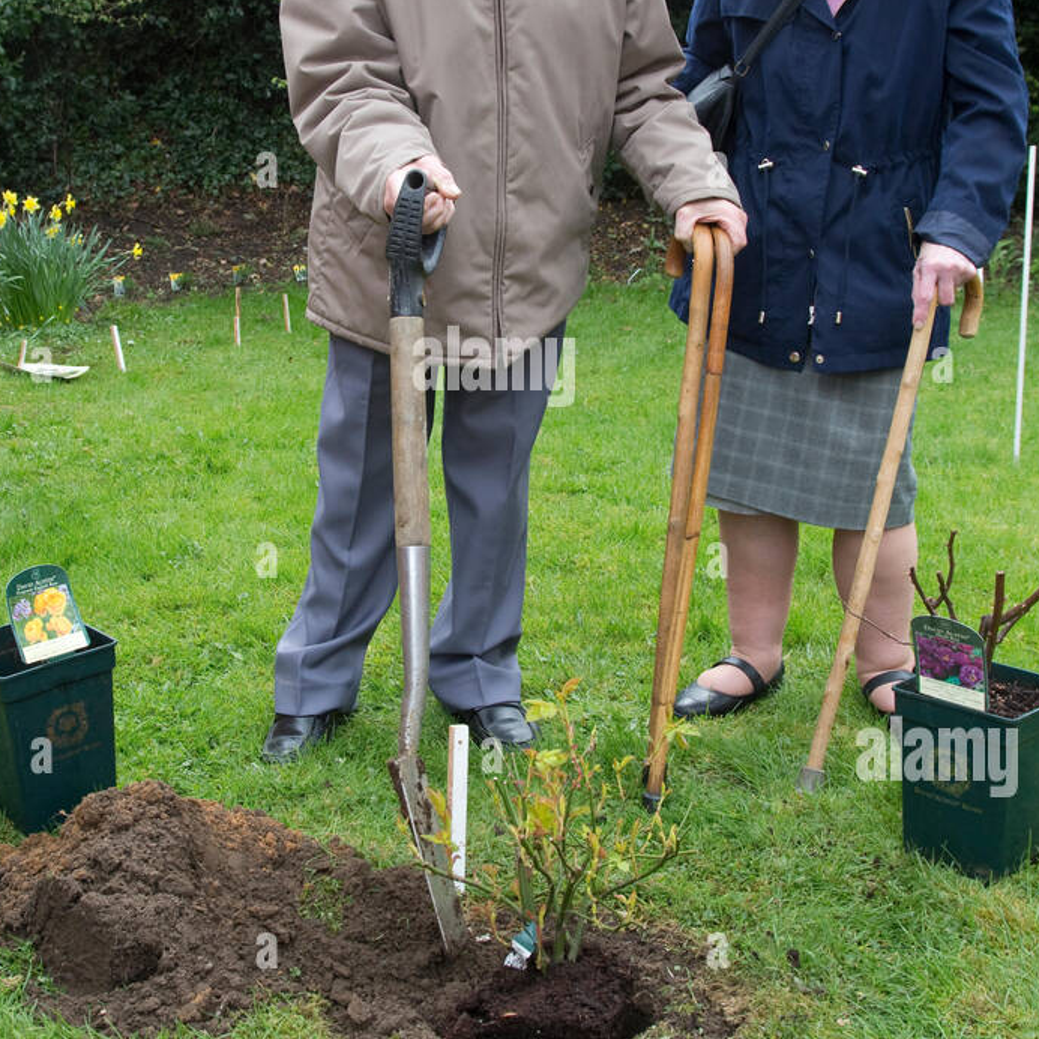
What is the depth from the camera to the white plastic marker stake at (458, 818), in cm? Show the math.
Edges: (461, 724), (458, 893)
Actual span parallel to the image plane ≈ 29.1 cm
Span in pixels = √((461 - 458)² + (893 - 724)²) = 169 px
Focal length ≈ 1580 px
Depth = focal length · actual span / span in pixels = 1580 · 29.1 / 169 = 272.1 cm
